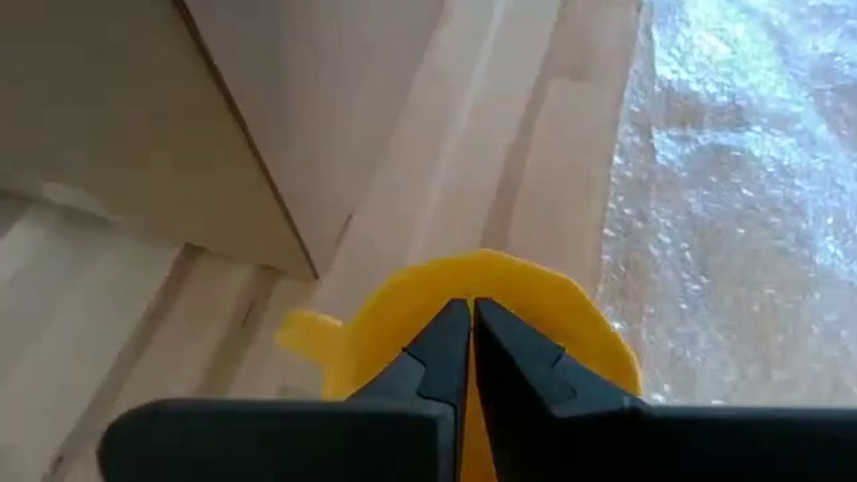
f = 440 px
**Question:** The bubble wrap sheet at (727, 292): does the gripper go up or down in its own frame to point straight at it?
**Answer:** Down.

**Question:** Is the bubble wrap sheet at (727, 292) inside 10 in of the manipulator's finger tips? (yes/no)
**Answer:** Yes.

